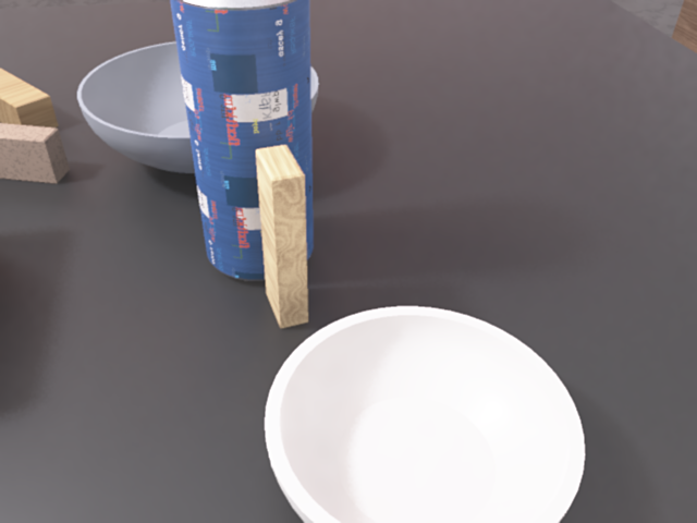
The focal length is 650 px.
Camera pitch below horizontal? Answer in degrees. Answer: 39 deg.
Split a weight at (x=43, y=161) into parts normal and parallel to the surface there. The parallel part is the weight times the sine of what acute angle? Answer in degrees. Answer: 90 deg.
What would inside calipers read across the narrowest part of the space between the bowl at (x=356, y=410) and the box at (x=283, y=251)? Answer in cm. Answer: 3.1 cm.
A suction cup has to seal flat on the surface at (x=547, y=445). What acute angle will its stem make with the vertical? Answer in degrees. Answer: 57 deg.
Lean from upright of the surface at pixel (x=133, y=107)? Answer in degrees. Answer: 47 deg.
